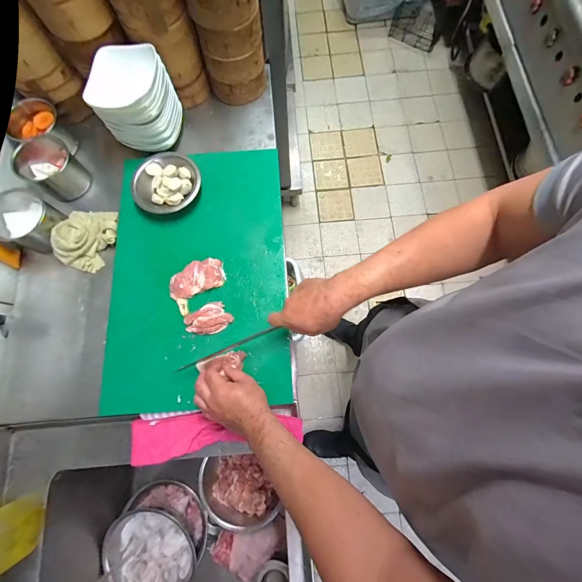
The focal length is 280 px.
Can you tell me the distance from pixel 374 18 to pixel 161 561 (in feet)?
9.396

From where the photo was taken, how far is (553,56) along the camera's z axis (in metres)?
0.974

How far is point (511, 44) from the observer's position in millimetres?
1117

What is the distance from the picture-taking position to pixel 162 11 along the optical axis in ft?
1.778

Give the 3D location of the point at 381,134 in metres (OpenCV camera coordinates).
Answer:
(0.559, -0.961, 1.713)

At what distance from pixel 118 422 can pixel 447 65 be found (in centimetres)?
256.7

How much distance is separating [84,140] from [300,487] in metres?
0.945

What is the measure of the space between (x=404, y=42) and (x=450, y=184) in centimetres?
114.3

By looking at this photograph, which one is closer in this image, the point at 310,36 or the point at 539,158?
the point at 539,158

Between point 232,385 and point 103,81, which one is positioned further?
point 103,81

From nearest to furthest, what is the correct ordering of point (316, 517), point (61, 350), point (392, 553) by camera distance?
point (392, 553)
point (316, 517)
point (61, 350)

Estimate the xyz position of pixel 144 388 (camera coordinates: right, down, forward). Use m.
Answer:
(-0.290, 0.192, 0.550)

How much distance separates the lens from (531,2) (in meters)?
1.023

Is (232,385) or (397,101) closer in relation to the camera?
(232,385)

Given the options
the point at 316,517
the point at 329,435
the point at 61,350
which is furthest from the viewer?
the point at 329,435

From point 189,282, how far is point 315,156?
1404 millimetres

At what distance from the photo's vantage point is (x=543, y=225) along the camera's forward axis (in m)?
0.321

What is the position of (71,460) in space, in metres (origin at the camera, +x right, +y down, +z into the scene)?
(-0.440, 0.342, 0.559)

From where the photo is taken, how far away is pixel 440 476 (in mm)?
231

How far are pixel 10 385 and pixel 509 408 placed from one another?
881 mm

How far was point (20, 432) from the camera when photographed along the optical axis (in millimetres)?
571

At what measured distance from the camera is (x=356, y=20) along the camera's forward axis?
187.7 centimetres

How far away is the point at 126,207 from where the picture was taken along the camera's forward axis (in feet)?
2.119
